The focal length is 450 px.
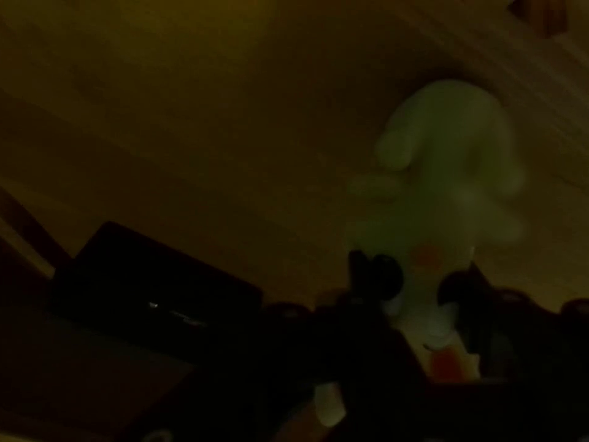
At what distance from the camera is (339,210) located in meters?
0.283

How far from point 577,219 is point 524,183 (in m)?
0.043

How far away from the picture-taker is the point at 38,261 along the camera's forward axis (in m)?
0.443

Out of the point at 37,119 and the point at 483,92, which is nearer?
the point at 483,92

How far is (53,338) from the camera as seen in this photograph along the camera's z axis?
1.524 ft

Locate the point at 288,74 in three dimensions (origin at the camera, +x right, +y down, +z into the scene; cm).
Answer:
(-0.2, -6.5, 20.1)

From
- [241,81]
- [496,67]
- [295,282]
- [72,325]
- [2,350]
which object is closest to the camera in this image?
[496,67]

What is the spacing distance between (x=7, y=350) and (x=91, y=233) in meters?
0.137

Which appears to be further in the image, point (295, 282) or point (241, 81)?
point (295, 282)

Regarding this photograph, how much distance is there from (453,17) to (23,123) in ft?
0.842

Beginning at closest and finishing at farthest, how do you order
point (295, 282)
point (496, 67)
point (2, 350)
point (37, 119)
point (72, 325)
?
point (496, 67)
point (37, 119)
point (295, 282)
point (2, 350)
point (72, 325)

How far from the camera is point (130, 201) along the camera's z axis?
34.1cm

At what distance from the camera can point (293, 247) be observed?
1.118ft

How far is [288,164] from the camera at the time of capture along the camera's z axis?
0.256 meters

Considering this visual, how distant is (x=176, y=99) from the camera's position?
0.234 meters

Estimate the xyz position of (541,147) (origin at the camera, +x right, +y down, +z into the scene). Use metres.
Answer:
(0.113, -0.034, 0.198)

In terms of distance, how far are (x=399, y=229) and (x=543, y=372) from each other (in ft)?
0.295

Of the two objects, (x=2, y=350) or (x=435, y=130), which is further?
(x=2, y=350)

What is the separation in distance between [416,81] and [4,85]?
8.76 inches

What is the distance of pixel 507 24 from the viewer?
15.6 centimetres

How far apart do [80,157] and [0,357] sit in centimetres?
23.6

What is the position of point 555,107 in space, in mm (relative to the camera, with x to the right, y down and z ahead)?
(107, -47, 178)

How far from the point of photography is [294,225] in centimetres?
31.4
